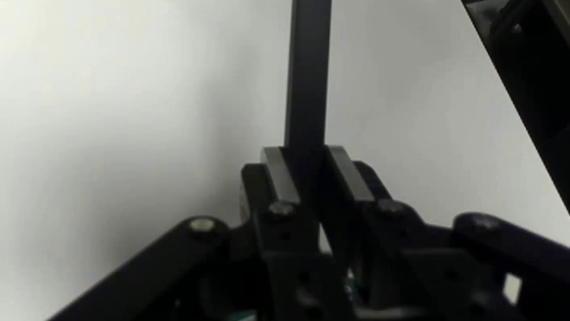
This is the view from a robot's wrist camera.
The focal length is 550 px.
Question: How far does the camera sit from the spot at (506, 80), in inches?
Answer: It's 32.2 inches away.

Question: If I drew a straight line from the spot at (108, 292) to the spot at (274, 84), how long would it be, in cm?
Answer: Estimated: 22.3 centimetres.

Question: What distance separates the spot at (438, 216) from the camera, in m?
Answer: The camera is 0.294 metres from the spot at (438, 216).

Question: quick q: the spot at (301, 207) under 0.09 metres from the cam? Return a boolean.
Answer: false

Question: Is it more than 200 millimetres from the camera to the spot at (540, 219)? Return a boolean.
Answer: true

